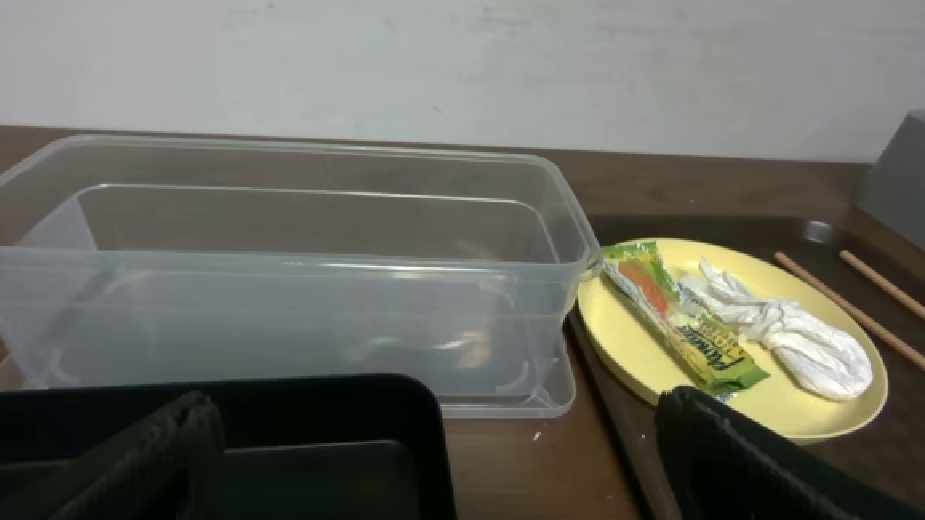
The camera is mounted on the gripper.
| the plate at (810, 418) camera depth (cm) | 29.5 |
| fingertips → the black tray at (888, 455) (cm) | 32.3 |
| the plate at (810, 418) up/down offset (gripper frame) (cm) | down 15.3 |
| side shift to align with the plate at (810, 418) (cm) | right 21.5 |
